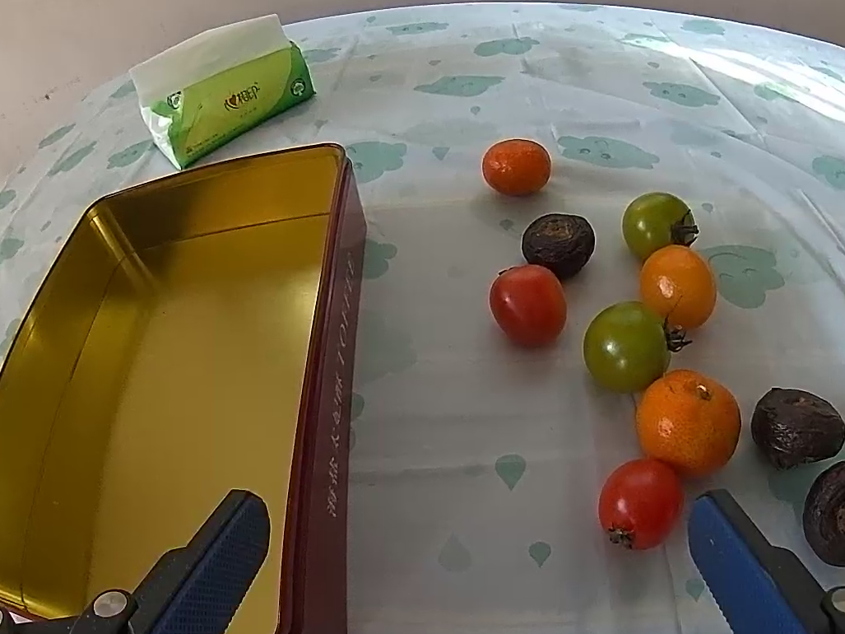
Query: From which side of the photo should a sideways-moving cover start so that the small red tomato at (525, 296) stays visible longer than the dark brown fruit at (795, 426), left or right?
Result: Right.
Query: If a label said the green tissue pack is longer than the small red tomato at (525, 296), would the label be inaccurate?
Result: No.
Query: Compared with the dark brown fruit at (795, 426), does the green tissue pack have more room between it and the photo's bottom edge?
Result: Yes.
Query: Cutting a taut straight cable from the camera to each object, which object, the green tissue pack or the dark brown fruit at (795, 426), gets the shorter cable?
Result: The dark brown fruit.
Query: Does reaching the small red tomato at (525, 296) with the camera take a longer move than reaching the green tissue pack?
Result: No.
Query: If the small red tomato at (525, 296) shifted slightly left in the frame, would the horizontal distance between the small red tomato at (525, 296) and the dark brown fruit at (795, 426) shrink?
Result: No.
